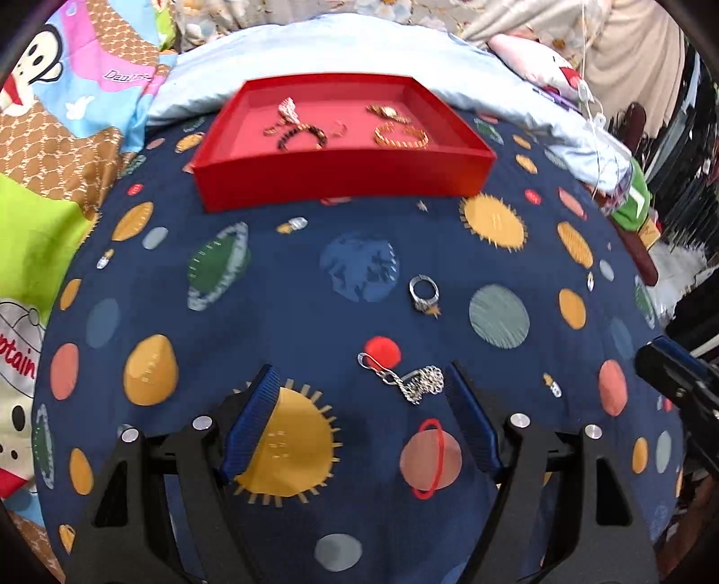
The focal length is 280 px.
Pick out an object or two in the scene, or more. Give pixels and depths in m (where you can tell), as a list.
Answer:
- red tray (342,175): 0.194 m
- silver chain (407,380)
- silver ring (423,292)

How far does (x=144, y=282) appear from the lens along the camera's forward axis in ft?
0.53

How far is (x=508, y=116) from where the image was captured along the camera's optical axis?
1.217ft

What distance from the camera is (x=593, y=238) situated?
0.24m

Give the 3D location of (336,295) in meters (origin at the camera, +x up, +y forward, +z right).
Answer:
(-0.002, 0.171, -0.014)

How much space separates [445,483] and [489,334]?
0.10m

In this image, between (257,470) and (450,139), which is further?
(450,139)

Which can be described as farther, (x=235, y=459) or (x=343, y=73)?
(x=343, y=73)

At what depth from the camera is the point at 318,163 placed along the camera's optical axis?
180 millimetres

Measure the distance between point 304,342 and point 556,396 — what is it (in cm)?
17.1

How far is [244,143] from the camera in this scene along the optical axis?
0.843 ft

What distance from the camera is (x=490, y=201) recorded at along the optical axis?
23.5 centimetres

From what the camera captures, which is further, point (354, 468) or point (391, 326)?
point (391, 326)

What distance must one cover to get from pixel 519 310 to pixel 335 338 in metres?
0.13

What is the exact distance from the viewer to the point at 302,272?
177 millimetres

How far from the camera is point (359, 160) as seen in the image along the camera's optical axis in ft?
0.60

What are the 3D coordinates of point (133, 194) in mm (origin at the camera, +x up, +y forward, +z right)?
(109, 217, -253)

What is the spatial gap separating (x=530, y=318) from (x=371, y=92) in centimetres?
36.1
